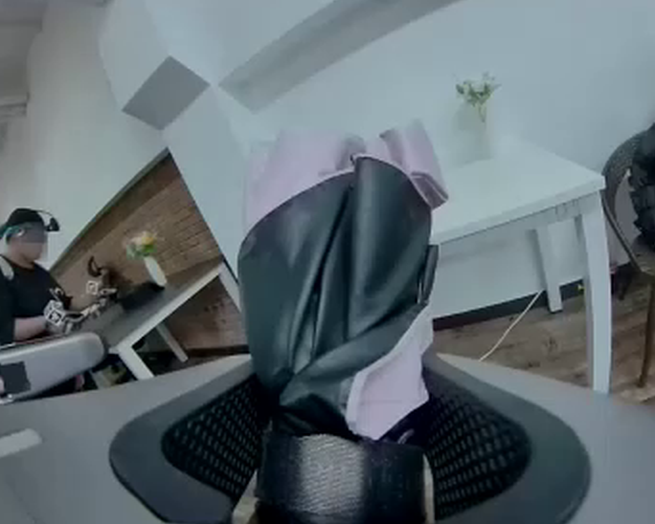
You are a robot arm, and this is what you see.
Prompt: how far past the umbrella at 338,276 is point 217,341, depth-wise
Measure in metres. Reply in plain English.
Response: 2.15 m.

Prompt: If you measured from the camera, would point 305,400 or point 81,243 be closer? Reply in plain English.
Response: Point 305,400, it seems.

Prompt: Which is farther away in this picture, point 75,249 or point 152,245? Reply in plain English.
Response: Point 75,249 is farther.

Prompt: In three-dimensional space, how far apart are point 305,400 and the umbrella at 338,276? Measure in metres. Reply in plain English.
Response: approx 0.04 m

